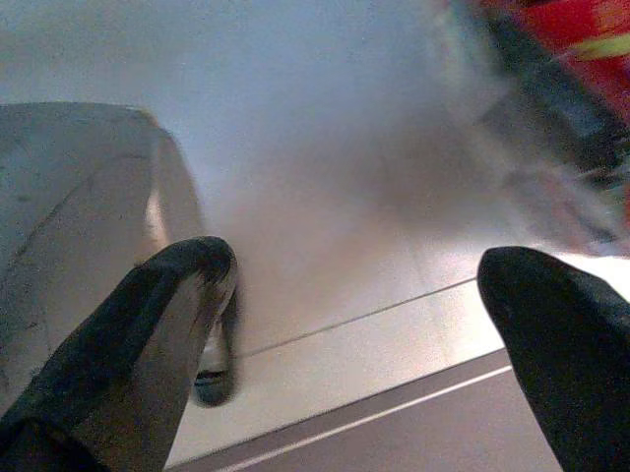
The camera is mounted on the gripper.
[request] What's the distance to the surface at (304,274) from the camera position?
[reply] About 57.3 cm
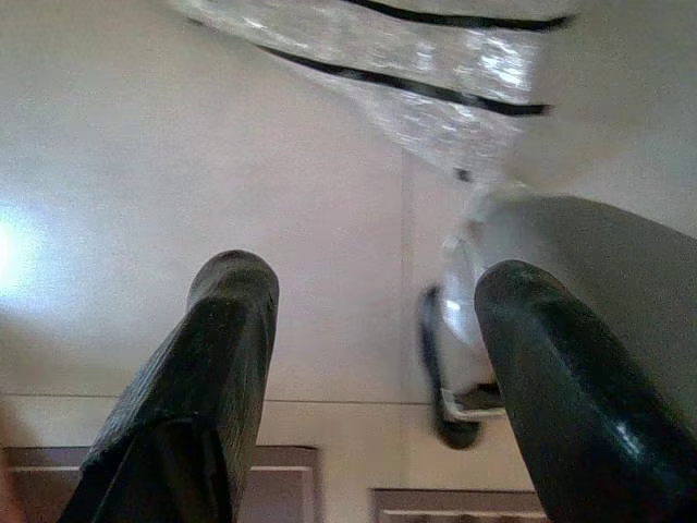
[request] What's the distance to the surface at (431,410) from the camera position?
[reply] About 58.3 cm
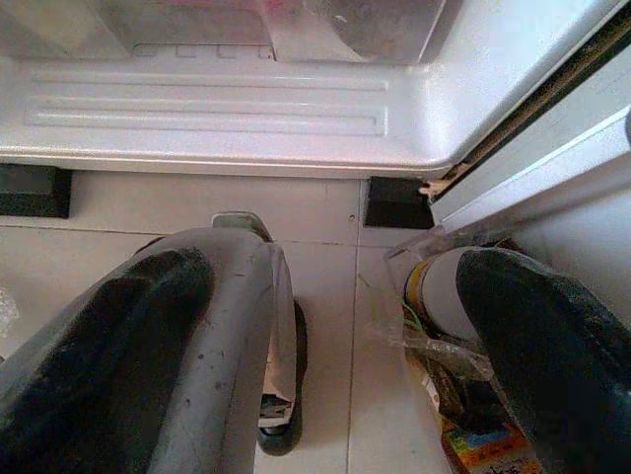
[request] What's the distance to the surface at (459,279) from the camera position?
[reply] About 10.5 cm
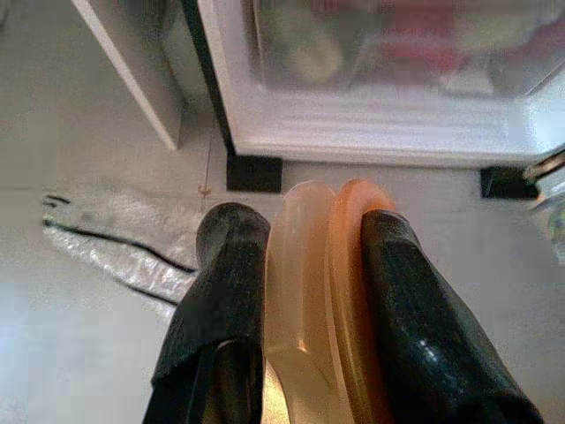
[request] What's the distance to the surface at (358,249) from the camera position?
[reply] About 7.7 cm
